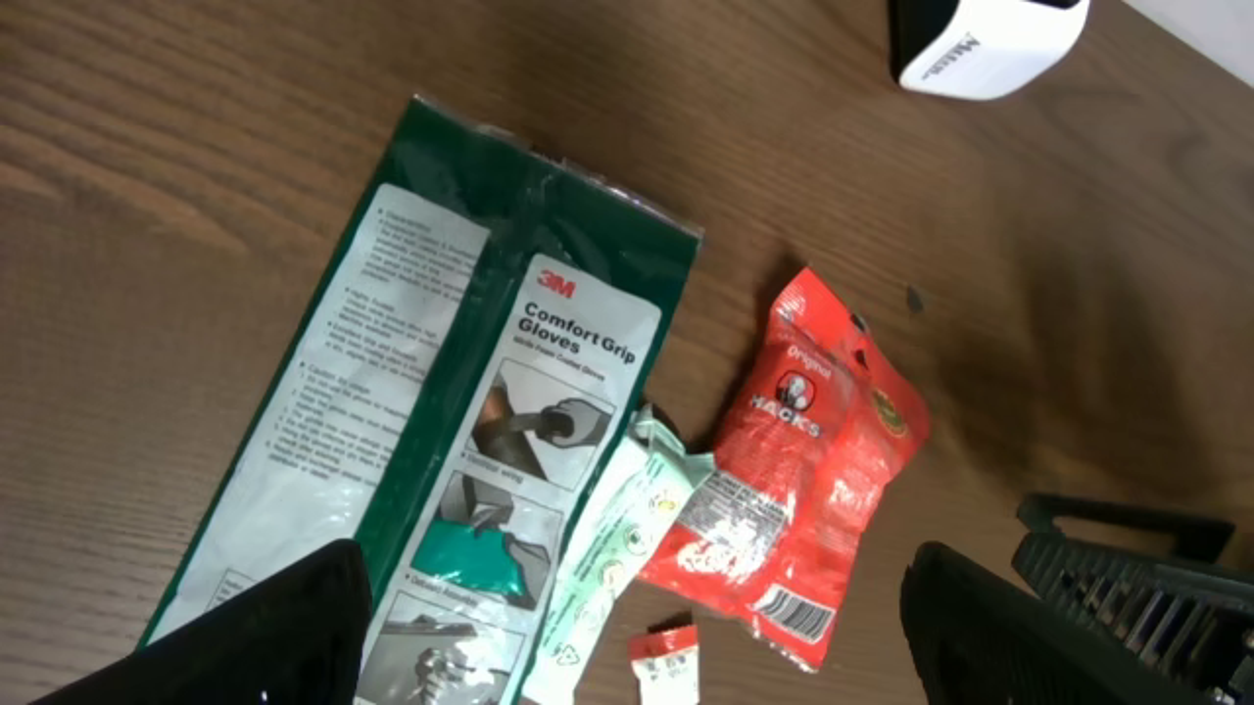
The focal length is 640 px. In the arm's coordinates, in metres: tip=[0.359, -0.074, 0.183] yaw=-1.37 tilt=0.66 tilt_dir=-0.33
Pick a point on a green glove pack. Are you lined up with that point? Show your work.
Green glove pack: at (441, 420)
Spot straight below the gripper: (471, 479)
Offset right in the picture ≈ -0.012 m
Offset up in the picture ≈ 0.023 m
Picture right, in the arm's axes = (cos(yaw), sin(yaw)) = (cos(-1.37), sin(-1.37)) = (0.199, -0.980)
Picture up, in the arm's axes = (-sin(yaw), cos(yaw)) = (0.980, 0.199)
Move = offset right × picture right + offset up × picture up = -0.012 × (0.199, -0.980) + 0.023 × (0.980, 0.199) = (0.020, 0.016) m
New position = tip + move = (0.359, -0.074) + (0.020, 0.016) = (0.379, -0.058) m
Distance to move = √(0.020² + 0.016²) = 0.026 m
Lined up (within 0.02 m)? 0.026 ≥ 0.02, so no
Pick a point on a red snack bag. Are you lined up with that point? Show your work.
Red snack bag: at (825, 423)
Spot straight below the gripper: (471, 479)
Offset right in the picture ≈ 0.154 m
Offset up in the picture ≈ 0.023 m
Picture right, in the arm's axes = (cos(yaw), sin(yaw)) = (cos(-1.37), sin(-1.37)) = (0.199, -0.980)
Picture up, in the arm's axes = (-sin(yaw), cos(yaw)) = (0.980, 0.199)
Move = offset right × picture right + offset up × picture up = 0.154 × (0.199, -0.980) + 0.023 × (0.980, 0.199) = (0.053, -0.146) m
New position = tip + move = (0.359, -0.074) + (0.053, -0.146) = (0.412, -0.220) m
Distance to move = √(0.053² + (-0.146)²) = 0.155 m
Lined up (within 0.02 m)? 0.155 ≥ 0.02, so no
